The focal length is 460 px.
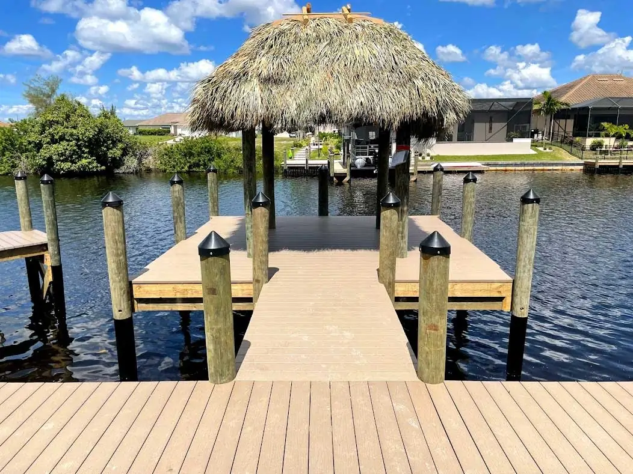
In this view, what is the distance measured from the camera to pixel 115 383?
470 centimetres

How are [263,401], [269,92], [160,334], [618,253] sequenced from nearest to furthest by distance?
[263,401], [269,92], [160,334], [618,253]

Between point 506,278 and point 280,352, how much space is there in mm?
3777

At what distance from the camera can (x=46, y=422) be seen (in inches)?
160

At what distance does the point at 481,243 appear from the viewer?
49.7 ft

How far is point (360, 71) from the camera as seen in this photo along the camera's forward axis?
8016mm

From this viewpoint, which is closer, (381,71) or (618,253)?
(381,71)

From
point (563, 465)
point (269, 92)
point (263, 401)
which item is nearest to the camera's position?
point (563, 465)

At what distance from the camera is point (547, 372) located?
7.82 m

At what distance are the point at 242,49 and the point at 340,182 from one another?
77.8 feet

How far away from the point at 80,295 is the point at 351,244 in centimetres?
678

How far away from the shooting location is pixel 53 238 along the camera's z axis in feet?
32.0

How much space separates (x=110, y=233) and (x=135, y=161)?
37621 millimetres

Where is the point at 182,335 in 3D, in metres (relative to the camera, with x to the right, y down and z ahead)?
(-2.76, 2.03, 9.52)

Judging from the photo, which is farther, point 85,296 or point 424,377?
point 85,296

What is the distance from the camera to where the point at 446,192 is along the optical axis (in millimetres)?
27891

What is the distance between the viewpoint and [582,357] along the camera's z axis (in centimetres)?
823

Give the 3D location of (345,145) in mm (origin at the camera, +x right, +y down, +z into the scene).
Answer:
(2490, -7969, 40375)

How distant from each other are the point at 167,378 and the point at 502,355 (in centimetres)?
597

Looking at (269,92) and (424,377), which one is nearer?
(424,377)

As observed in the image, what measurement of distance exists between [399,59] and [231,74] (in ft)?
9.67

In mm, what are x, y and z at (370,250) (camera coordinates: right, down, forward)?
(1071, 260, 9109)

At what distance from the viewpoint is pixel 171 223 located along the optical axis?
1920cm
